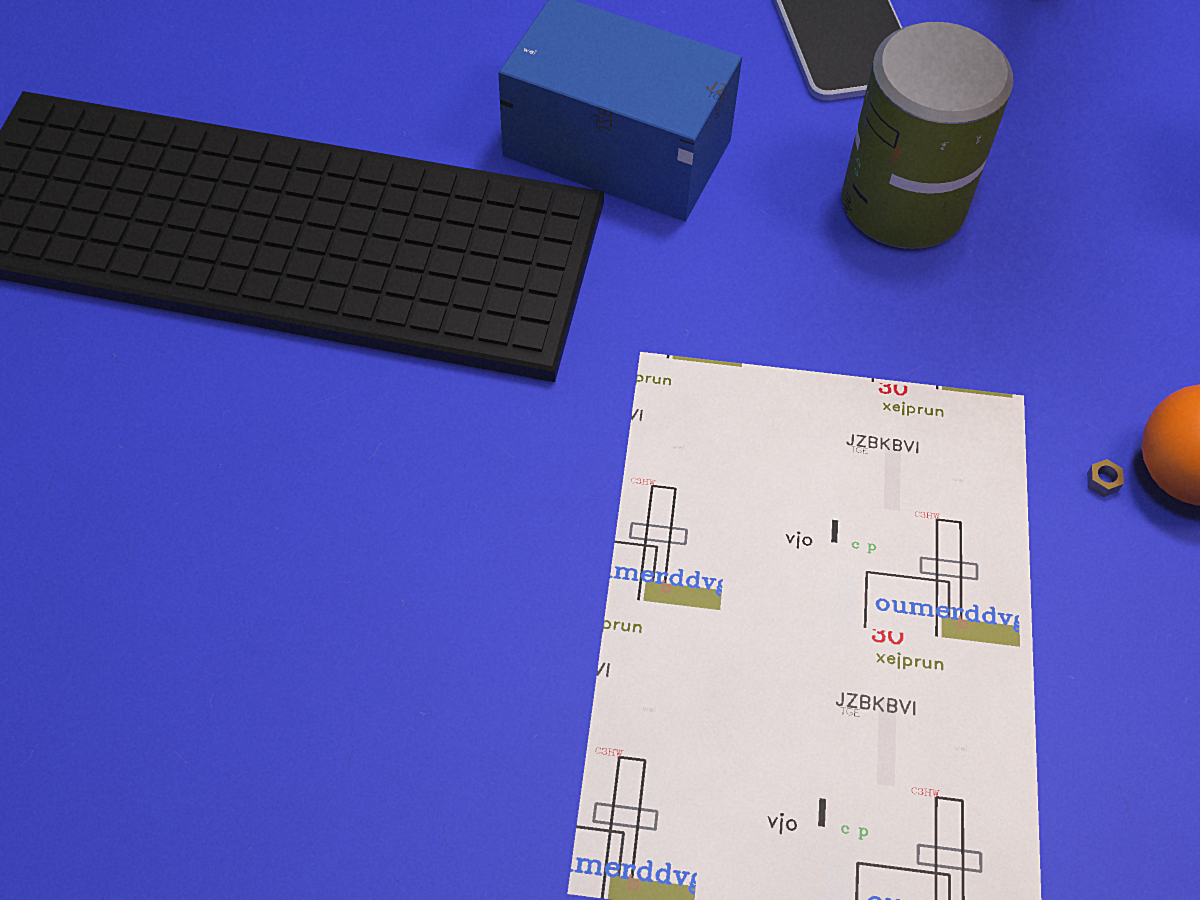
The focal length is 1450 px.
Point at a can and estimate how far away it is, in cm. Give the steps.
Location: (925, 133)
Edges: (882, 242), (960, 25)
Size in pixels = √((960 − 882)² + (242 − 25)²) = 231 px
Physical size ≈ 12.5 cm
Distance from the camera = focal length × physical size ÷ size in pixels = 1450 × 12.5 ÷ 231 = 78.5 cm
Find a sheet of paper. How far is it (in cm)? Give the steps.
Location: (814, 645)
Edges: (604, 623), (1032, 672)
Size in pixels = √((1032 − 604)² + (672 − 623)²) = 431 px
Physical size ≈ 20.9 cm
Distance from the camera = focal length × physical size ÷ size in pixels = 1450 × 20.9 ÷ 431 = 70.3 cm
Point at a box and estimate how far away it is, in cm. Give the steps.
Location: (618, 106)
Edges: (504, 64), (727, 144)
Size in pixels = √((727 − 504)² + (144 − 64)²) = 237 px
Physical size ≈ 14.0 cm
Distance from the camera = focal length × physical size ÷ size in pixels = 1450 × 14.0 ÷ 237 = 85.7 cm
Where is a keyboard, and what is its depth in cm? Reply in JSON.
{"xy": [293, 234], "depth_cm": 81.5}
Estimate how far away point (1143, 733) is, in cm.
69.0
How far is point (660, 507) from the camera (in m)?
0.748
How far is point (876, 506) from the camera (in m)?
0.751
